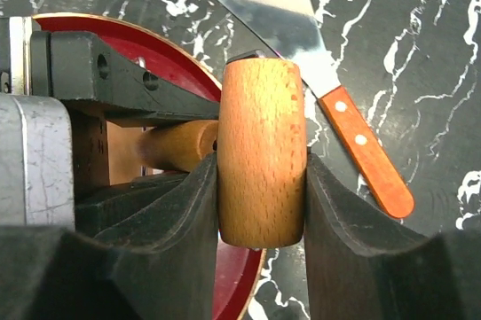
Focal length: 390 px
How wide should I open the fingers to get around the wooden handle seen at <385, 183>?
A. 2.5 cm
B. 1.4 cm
A
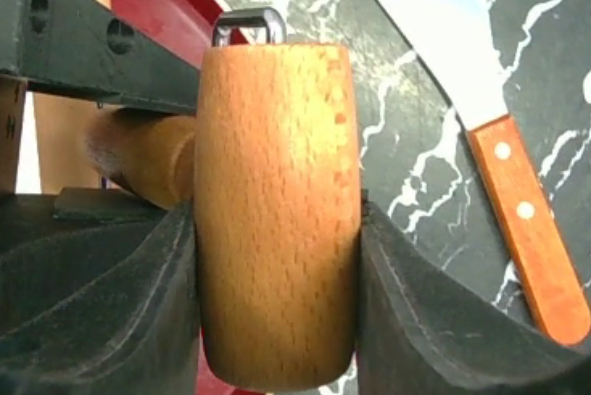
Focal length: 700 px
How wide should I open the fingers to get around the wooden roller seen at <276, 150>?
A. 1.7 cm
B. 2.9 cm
B
